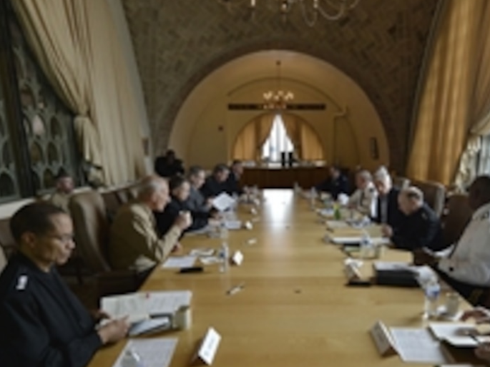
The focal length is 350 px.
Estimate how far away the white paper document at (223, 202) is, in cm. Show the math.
Edge pixels: (214, 208), (232, 196)
Actual size ≈ 28.4 cm
Size in pixels = √((232 − 214)² + (208 − 196)²) = 22 px
Depth = focal length × actual size ÷ size in pixels = 350 × 28.4 ÷ 22 = 451.8 cm
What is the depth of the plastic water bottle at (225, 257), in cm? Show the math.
Edge pixels: (225, 241), (225, 272)
Actual size ≈ 20.8 cm
Size in pixels = 272 − 241 = 31 px
Depth = focal length × actual size ÷ size in pixels = 350 × 20.8 ÷ 31 = 234.8 cm
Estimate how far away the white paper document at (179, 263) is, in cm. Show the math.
Edge pixels: (162, 263), (195, 261)
Actual size ≈ 22.6 cm
Size in pixels = √((195 − 162)² + (263 − 261)²) = 33 px
Depth = focal length × actual size ÷ size in pixels = 350 × 22.6 ÷ 33 = 239.7 cm
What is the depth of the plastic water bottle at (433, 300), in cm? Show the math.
Edge pixels: (432, 283), (433, 318)
Actual size ≈ 16.5 cm
Size in pixels = √((433 − 432)² + (318 − 283)²) = 35 px
Depth = focal length × actual size ÷ size in pixels = 350 × 16.5 ÷ 35 = 165.0 cm
